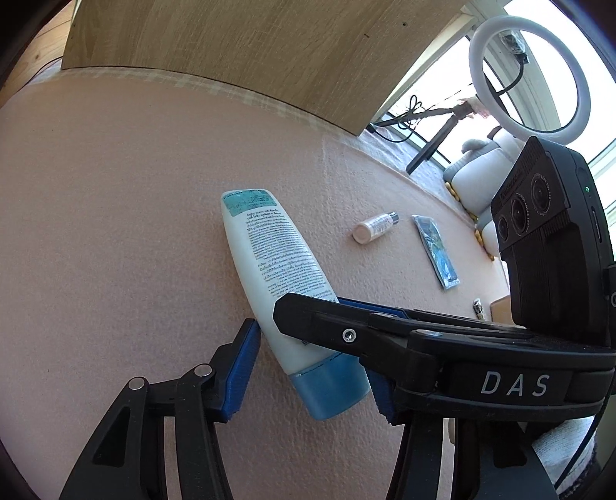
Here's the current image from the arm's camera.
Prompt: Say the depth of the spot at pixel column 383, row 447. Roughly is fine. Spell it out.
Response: six inches

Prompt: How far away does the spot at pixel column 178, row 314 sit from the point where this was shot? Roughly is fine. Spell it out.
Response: five inches

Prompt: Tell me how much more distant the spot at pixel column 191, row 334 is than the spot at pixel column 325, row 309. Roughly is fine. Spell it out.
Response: one inch

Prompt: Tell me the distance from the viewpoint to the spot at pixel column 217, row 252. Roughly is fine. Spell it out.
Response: six inches

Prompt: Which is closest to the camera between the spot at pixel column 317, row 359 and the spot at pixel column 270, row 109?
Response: the spot at pixel column 317, row 359

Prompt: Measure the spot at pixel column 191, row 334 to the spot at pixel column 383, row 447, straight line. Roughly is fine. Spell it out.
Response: seven inches

